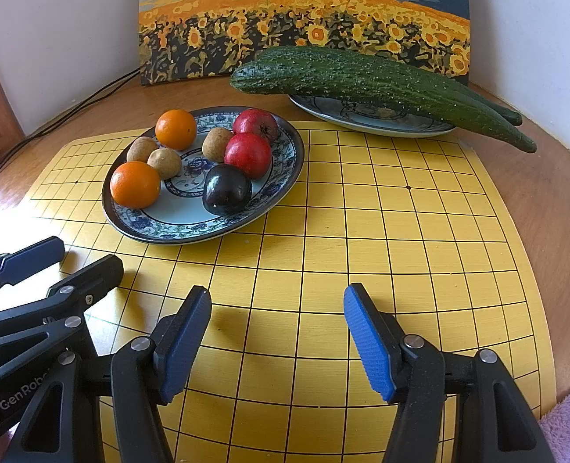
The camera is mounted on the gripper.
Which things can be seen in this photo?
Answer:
There are two patterned plates, orange, brown, red and near-black round items, long green cucumbers, a sunflower picture and a black gripper.
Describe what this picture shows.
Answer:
A black robotic gripper reaches over a yellow gridded board, with a plate of round fruit-like items and a plate of long green cucumbers beyond it.
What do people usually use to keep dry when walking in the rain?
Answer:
An umbrella or raincoat
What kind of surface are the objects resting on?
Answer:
They are on a yellow board marked with a black grid, which sits on a brown wooden surface.
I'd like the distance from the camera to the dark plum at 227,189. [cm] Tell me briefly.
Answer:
About 13.9 cm.
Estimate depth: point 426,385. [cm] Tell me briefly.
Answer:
It's roughly 5.5 cm from the lens.
